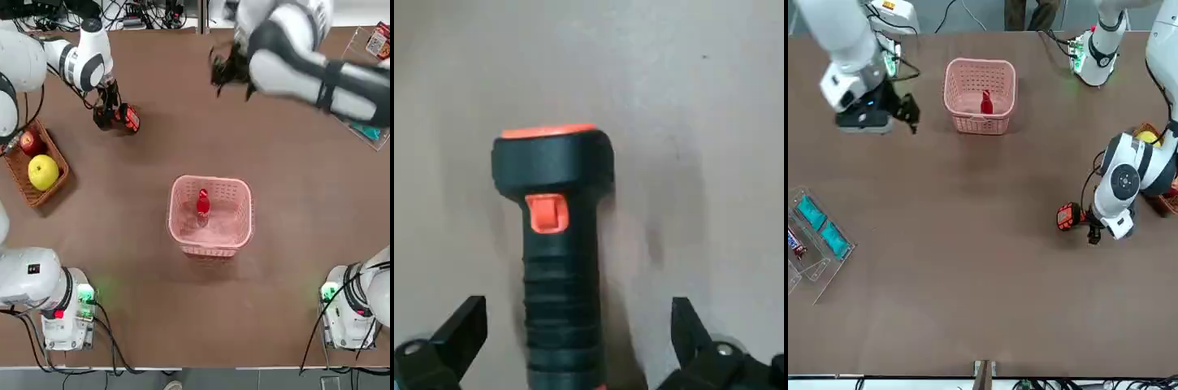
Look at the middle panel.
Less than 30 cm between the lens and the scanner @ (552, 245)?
yep
